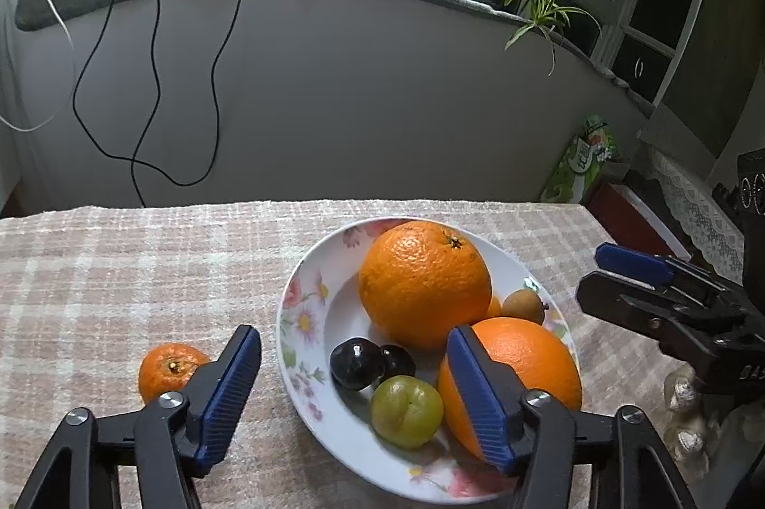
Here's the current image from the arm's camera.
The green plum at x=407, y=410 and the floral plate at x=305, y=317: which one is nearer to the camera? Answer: the green plum
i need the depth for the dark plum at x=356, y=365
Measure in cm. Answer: approx. 14.9 cm
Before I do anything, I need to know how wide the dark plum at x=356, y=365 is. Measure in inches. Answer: approx. 1.0 in
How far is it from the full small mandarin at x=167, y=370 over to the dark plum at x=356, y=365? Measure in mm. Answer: approx. 84 mm
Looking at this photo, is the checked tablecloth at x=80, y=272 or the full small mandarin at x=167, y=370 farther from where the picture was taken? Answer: the checked tablecloth
